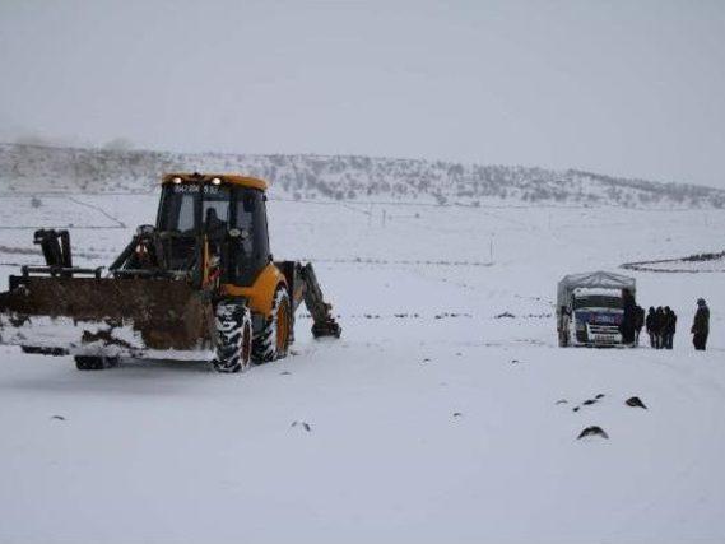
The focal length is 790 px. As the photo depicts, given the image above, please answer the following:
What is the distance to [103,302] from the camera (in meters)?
8.57

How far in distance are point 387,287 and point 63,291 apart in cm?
2854

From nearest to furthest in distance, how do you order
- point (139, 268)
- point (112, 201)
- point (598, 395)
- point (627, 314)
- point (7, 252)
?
1. point (598, 395)
2. point (139, 268)
3. point (627, 314)
4. point (7, 252)
5. point (112, 201)

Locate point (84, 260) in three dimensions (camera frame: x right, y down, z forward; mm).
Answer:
(-14188, -586, 40269)

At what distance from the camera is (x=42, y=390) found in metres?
8.36

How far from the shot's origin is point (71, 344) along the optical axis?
8.58 metres

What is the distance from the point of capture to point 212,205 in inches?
441

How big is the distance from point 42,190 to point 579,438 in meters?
79.0

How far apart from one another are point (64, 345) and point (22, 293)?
30.5 inches

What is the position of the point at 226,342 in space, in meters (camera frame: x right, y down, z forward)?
(-1.67, 0.86, 9.64)

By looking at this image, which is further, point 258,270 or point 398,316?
point 398,316

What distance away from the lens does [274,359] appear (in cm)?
1195

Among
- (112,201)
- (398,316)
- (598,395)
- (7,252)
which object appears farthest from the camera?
(112,201)

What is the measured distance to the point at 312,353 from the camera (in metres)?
13.3

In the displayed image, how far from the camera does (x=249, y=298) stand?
1084 cm

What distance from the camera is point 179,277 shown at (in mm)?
8957

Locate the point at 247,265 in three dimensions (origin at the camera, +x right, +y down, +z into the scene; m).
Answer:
(-1.61, -0.09, 11.07)

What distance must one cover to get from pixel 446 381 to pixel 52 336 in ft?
15.0

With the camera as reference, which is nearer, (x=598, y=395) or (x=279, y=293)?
(x=598, y=395)

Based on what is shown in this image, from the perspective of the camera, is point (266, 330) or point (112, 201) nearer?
point (266, 330)

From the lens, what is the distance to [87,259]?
4083 cm

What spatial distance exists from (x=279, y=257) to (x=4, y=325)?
1748 inches

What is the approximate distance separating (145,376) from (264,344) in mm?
2023
